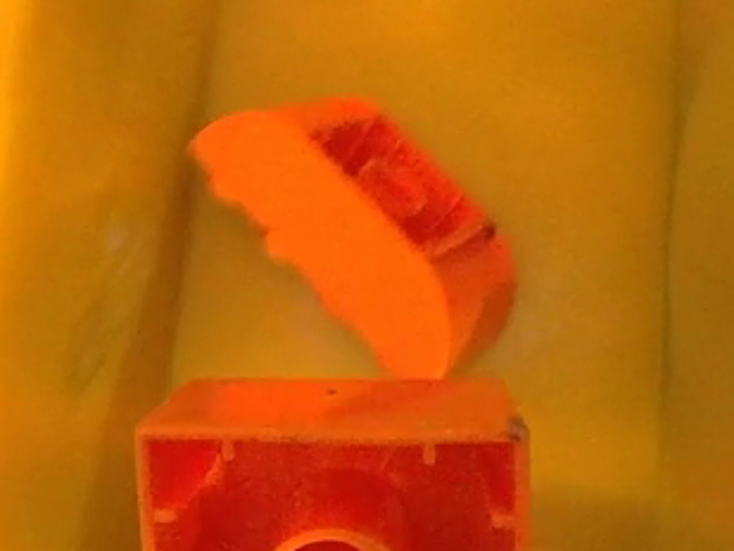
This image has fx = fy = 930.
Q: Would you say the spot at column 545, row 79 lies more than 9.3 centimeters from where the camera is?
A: Yes
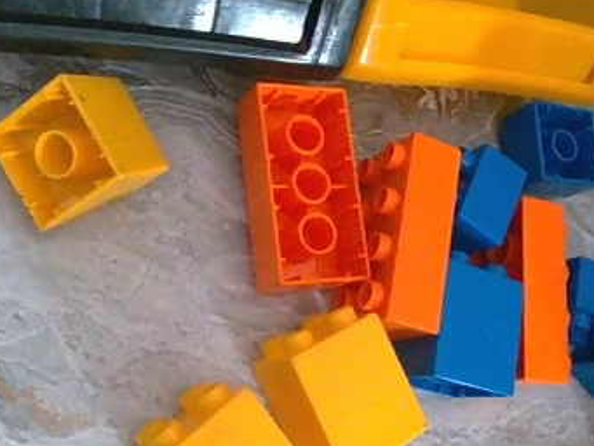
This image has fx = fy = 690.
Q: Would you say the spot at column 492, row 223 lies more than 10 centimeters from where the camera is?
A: Yes
